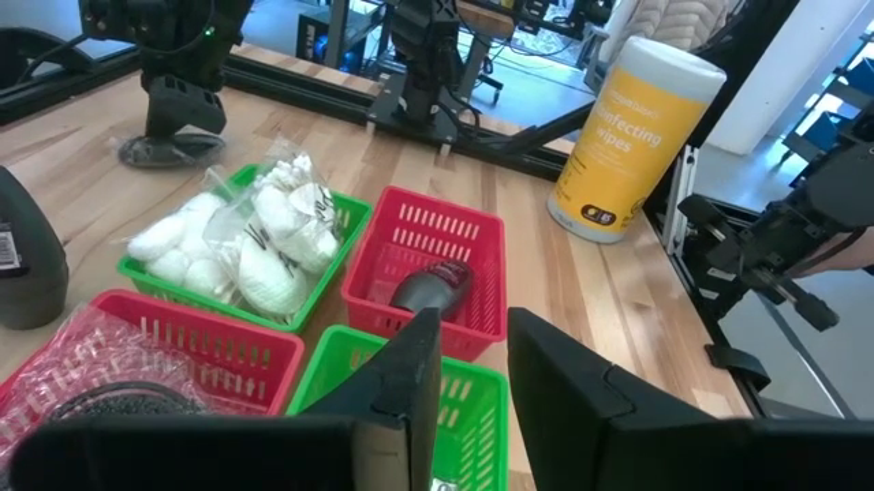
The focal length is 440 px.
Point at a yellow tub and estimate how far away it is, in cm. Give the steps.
Position in the image: (631, 131)
Edges: (588, 114), (669, 165)
Apparent size = √((669 − 588)² + (165 − 114)²) = 96 px
Actual size ≈ 10.3 cm
Depth = focal length × actual size / apparent size = 440 × 10.3 / 96 = 47.2 cm
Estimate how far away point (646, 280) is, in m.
0.506
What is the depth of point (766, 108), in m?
3.545
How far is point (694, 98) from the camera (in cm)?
42.7
